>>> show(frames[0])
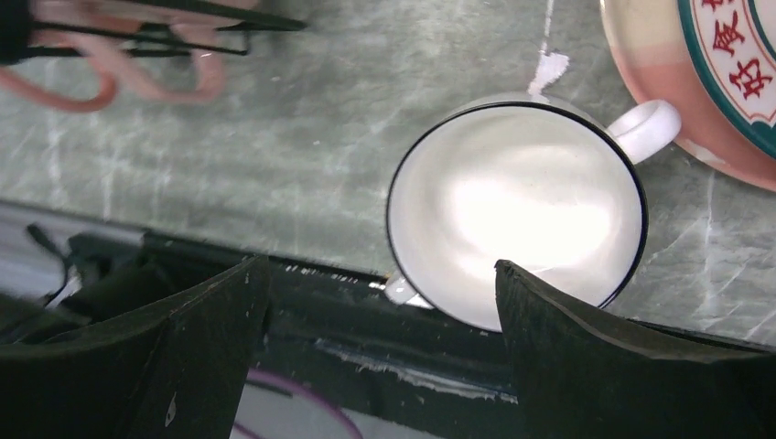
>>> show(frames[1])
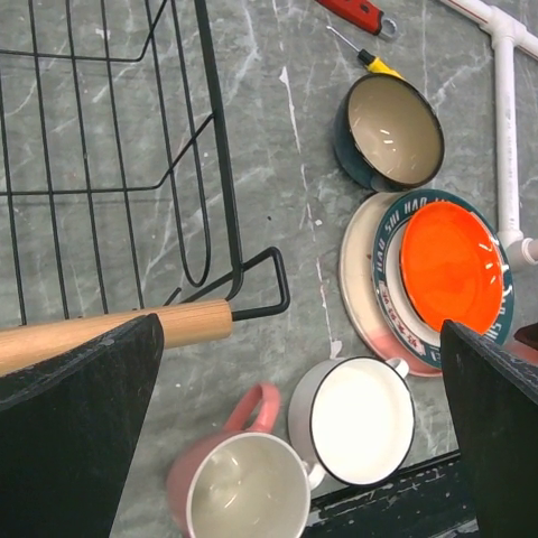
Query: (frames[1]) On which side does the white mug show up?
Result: Right
